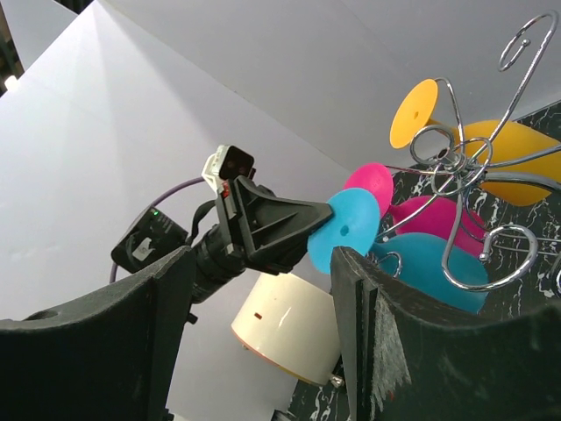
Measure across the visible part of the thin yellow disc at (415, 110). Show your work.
True span ≈ 7.4 cm
Edges: (397, 147), (431, 79)
Apparent span = √((431 − 397)² + (147 − 79)²) = 76 px
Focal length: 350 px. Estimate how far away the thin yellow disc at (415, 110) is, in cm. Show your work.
Depth = focal length × true span ÷ apparent span = 350 × 7.4 ÷ 76 = 34.1 cm
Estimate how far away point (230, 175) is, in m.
0.391
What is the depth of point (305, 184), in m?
1.061
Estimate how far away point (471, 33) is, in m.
0.636
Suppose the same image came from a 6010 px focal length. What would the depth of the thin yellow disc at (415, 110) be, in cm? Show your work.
Depth = focal length × true span ÷ apparent span = 6010 × 7.4 ÷ 76 = 585.2 cm
